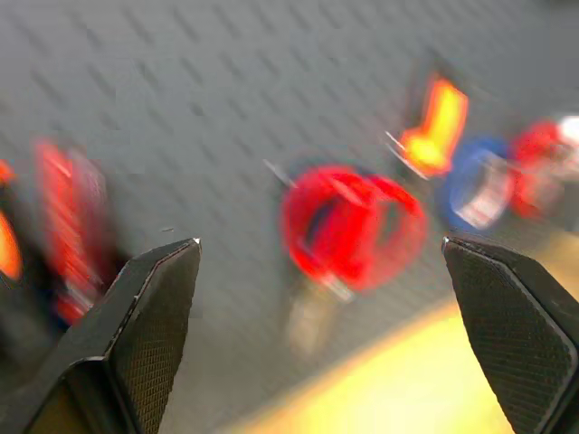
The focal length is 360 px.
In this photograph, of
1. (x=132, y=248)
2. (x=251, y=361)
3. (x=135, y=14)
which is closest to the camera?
(x=135, y=14)

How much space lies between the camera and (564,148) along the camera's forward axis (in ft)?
1.362

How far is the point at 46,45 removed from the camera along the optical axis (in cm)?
17.8

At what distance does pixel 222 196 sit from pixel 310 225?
6.8 cm

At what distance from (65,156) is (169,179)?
0.198 feet

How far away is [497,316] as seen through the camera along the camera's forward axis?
0.260 feet

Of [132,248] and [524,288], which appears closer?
[524,288]

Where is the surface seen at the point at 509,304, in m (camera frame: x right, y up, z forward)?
(0.047, -0.018, 0.074)

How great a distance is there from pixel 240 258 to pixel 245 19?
0.172 meters

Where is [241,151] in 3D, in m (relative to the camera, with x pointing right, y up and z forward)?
(-0.034, 0.048, 0.253)

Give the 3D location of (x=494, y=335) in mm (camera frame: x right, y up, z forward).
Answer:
(47, -27, 81)

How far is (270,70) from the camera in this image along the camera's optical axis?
239 millimetres

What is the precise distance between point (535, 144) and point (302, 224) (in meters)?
0.310

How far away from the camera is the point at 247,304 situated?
31.7 centimetres

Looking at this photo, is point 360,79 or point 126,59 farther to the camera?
point 360,79

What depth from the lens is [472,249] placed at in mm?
91

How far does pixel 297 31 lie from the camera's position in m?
0.237

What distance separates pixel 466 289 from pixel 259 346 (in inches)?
11.32

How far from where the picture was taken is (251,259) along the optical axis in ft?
0.973

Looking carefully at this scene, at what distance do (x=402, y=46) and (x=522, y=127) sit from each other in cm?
21.7

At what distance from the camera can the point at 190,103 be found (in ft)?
0.731

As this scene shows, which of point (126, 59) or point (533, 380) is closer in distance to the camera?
point (533, 380)

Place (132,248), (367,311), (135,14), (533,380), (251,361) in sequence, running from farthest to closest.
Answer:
(367,311) → (251,361) → (132,248) → (135,14) → (533,380)
